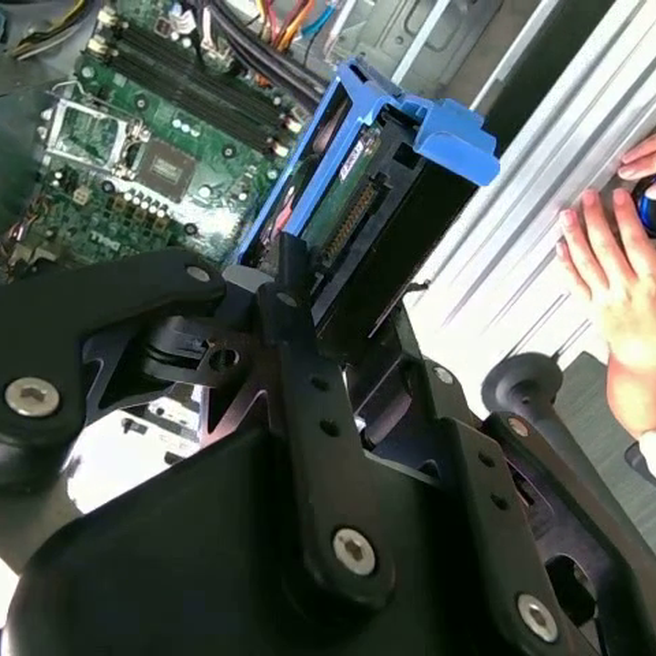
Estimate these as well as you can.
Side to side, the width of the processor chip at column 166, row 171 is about 41 mm.
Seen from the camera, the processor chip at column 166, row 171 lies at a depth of 437 mm.
